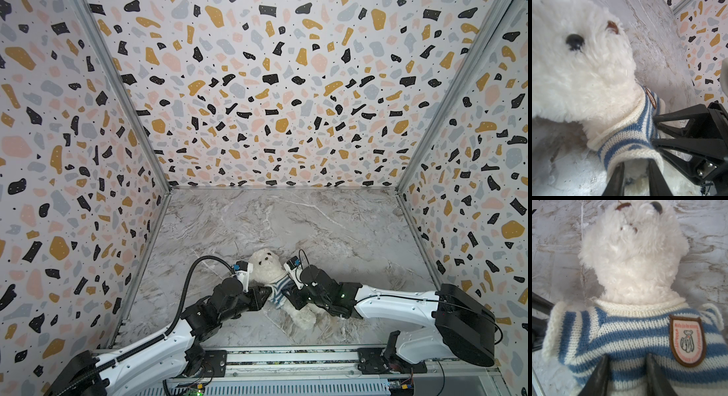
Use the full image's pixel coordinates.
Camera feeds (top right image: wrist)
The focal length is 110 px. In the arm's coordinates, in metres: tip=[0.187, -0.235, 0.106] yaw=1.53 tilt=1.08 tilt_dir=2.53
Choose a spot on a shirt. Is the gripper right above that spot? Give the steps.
Shirt: pixel (626, 135)
Spot straight below the gripper: (587, 160)
Offset right in the image ~ -0.002 m
Offset up in the image ~ 0.025 m
Image right, in the arm's axes = (cos(yaw), sin(yaw)) = (cos(1.53), sin(1.53)) = (0.041, 0.999)
Image up, in the arm's axes = (-sin(yaw), cos(yaw)) = (-0.999, 0.041)
Move = offset right * image right + offset up * image up = -0.002 * (0.041, 0.999) + 0.025 * (-0.999, 0.041) = (-0.025, -0.001) m
Target = tip + move = (0.187, -0.235) + (-0.025, -0.001) = (0.162, -0.236) m
Length of the move = sqrt((-0.025)**2 + (-0.001)**2) = 0.025 m
Lined up (within 0.02 m)? 0.025 >= 0.02, so no
